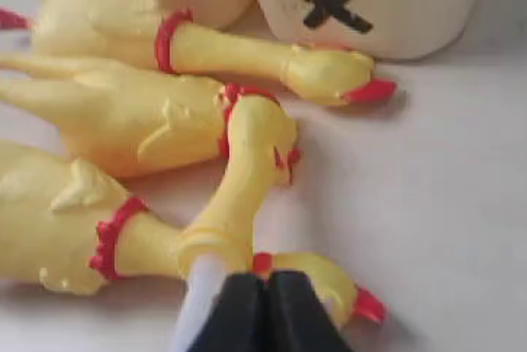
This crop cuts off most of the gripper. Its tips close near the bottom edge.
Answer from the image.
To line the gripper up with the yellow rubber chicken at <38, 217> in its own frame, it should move 13 centimetres left and 12 centimetres down.
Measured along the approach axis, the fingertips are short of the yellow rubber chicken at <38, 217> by 28 centimetres.
